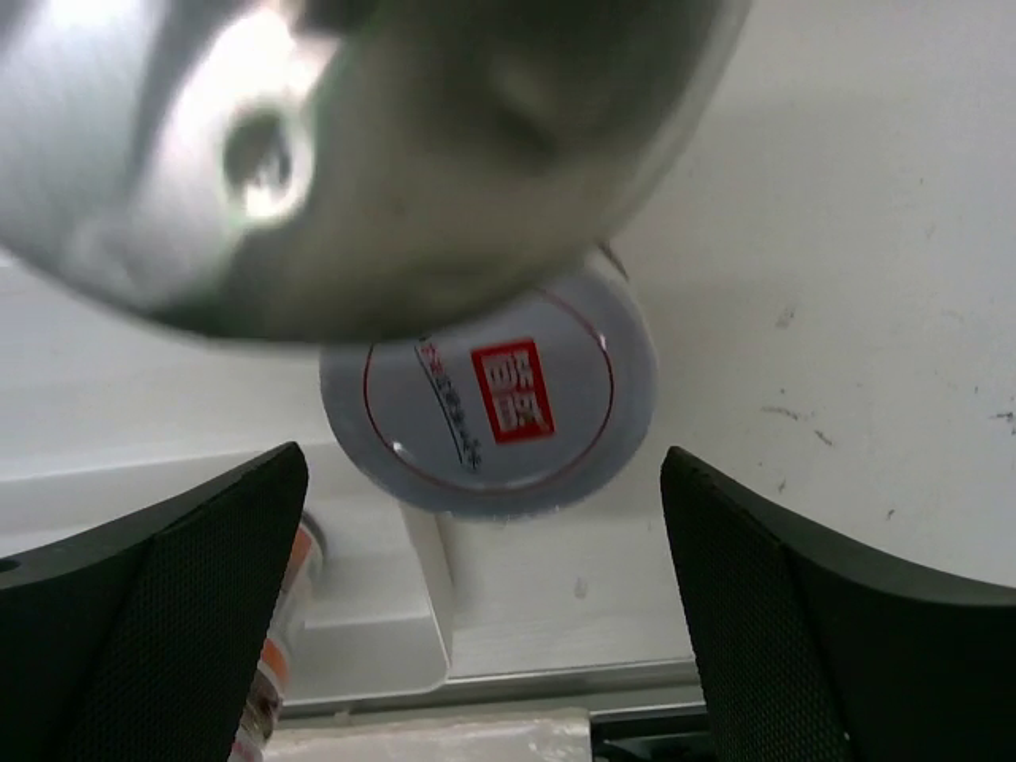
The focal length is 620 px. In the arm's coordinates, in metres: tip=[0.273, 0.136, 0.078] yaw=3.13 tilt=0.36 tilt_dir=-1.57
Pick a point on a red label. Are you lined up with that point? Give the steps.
Red label: pixel (510, 373)
Where the gripper would land: (482, 459)
Error right in the picture ~ 0.007 m
Error up in the picture ~ 0.037 m
Picture right, in the arm's axes = (cos(yaw), sin(yaw)) = (cos(3.13), sin(3.13)) = (-1.000, 0.012)
Picture up, in the arm's axes = (-sin(yaw), cos(yaw)) = (-0.012, -1.000)
Move = error right * picture right + error up * picture up = 0.007 * (-1.000, 0.012) + 0.037 * (-0.012, -1.000) = (-0.007, -0.037) m
New position = tip + move = (0.273, 0.136) + (-0.007, -0.037) = (0.266, 0.099) m
Distance to move = sqrt((-0.007)**2 + (-0.037)**2) = 0.038 m
Lined up (within 0.02 m)? 0.038 >= 0.02, so no
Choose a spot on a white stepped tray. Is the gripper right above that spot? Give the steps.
White stepped tray: pixel (375, 642)
Where the gripper would land: (482, 459)
Error right in the picture ~ -0.052 m
Error up in the picture ~ -0.147 m
Picture right, in the arm's axes = (cos(yaw), sin(yaw)) = (cos(3.13), sin(3.13)) = (-1.000, 0.012)
Picture up, in the arm's axes = (-sin(yaw), cos(yaw)) = (-0.012, -1.000)
Move = error right * picture right + error up * picture up = -0.052 * (-1.000, 0.012) + (-0.147) * (-0.012, -1.000) = (0.054, 0.146) m
New position = tip + move = (0.273, 0.136) + (0.054, 0.146) = (0.327, 0.282) m
Distance to move = sqrt(0.054**2 + 0.146**2) = 0.156 m
Lined up (within 0.02 m)? 0.156 >= 0.02, so no
